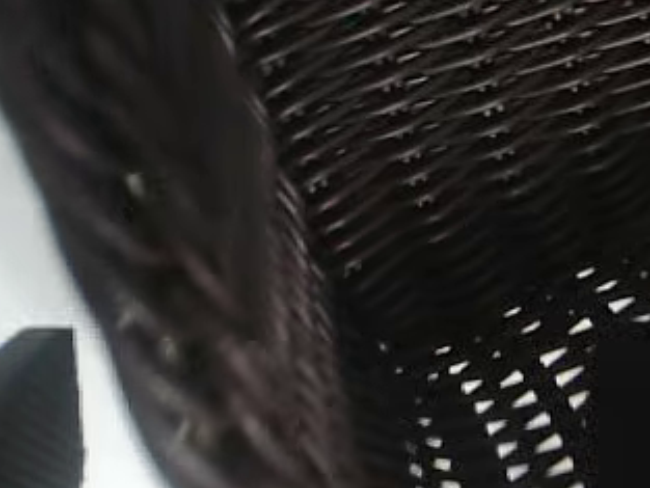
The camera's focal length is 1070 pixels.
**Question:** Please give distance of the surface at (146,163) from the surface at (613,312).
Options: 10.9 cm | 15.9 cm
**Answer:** 15.9 cm

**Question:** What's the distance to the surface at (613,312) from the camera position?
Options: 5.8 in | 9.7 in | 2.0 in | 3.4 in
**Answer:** 9.7 in

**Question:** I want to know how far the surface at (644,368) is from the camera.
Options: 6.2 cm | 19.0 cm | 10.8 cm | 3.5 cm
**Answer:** 10.8 cm

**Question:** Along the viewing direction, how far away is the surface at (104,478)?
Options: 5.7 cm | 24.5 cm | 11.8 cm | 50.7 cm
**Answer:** 24.5 cm

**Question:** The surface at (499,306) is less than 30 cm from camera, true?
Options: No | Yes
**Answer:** Yes

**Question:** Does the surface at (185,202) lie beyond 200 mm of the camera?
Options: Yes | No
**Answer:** No

